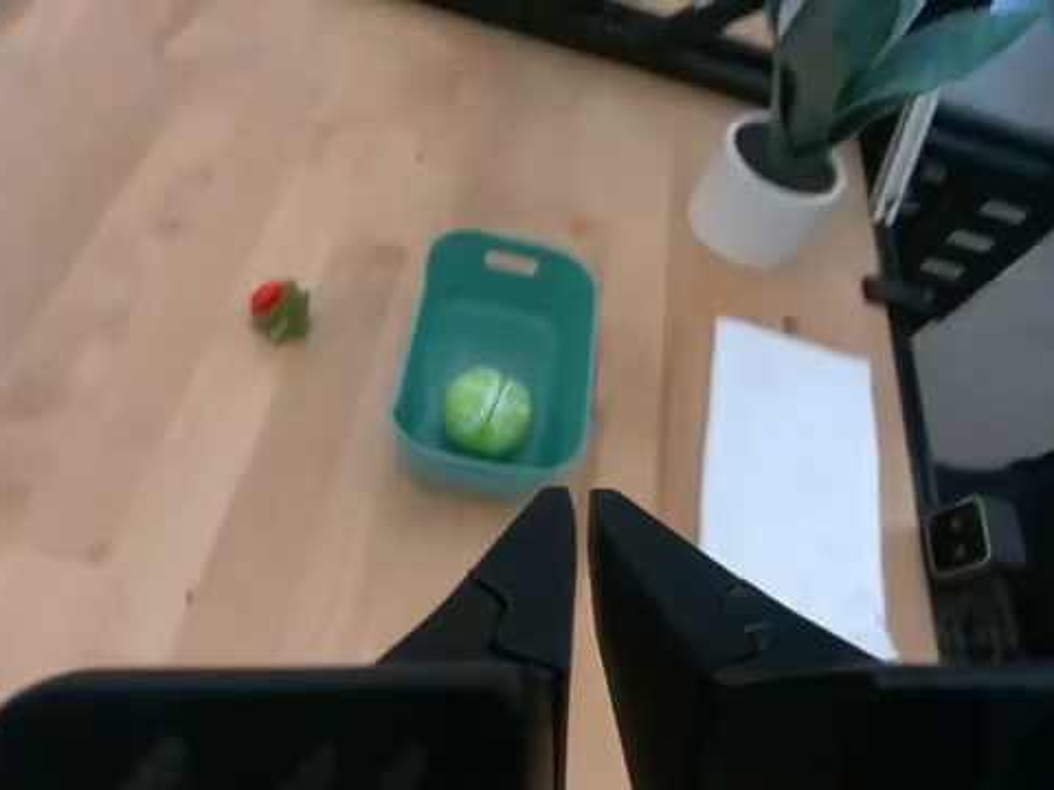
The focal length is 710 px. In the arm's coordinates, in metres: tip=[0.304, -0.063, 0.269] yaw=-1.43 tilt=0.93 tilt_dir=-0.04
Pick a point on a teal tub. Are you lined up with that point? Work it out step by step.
Teal tub: at (508, 308)
Spot straight below the gripper: (404, 742)
Error right in the image ≈ 0.044 m
Error up in the image ≈ 0.262 m
Image right, in the arm's axes = (cos(yaw), sin(yaw)) = (cos(-1.43), sin(-1.43)) = (0.140, -0.990)
Image up, in the arm's axes = (-sin(yaw), cos(yaw)) = (0.990, 0.140)
Move = error right × image right + error up × image up = 0.044 × (0.140, -0.990) + 0.262 × (0.990, 0.140) = (0.266, -0.007) m
Target = tip + move = (0.304, -0.063) + (0.266, -0.007) = (0.570, -0.070) m
Distance to move = √(0.266² + (-0.007)²) = 0.266 m
Lined up (within 0.02 m)? 0.266 ≥ 0.02, so no
